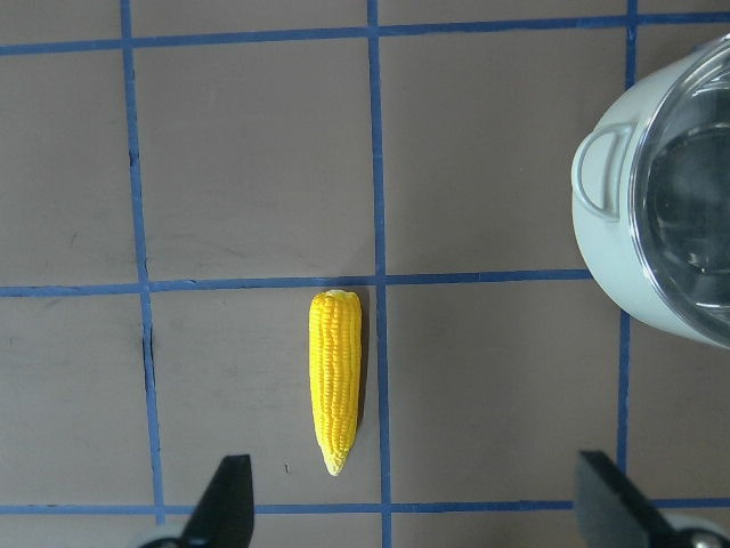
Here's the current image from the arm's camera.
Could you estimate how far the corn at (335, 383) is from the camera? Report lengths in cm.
The corn at (335, 383) sits about 49.4 cm away.
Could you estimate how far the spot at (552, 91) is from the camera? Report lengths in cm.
The spot at (552, 91) sits about 50.3 cm away.
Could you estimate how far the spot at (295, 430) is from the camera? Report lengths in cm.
The spot at (295, 430) sits about 54.7 cm away.
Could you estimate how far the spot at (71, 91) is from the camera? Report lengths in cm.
The spot at (71, 91) sits about 52.0 cm away.
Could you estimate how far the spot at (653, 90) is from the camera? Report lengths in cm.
The spot at (653, 90) sits about 39.5 cm away.
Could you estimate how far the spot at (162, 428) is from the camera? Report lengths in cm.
The spot at (162, 428) sits about 55.0 cm away.
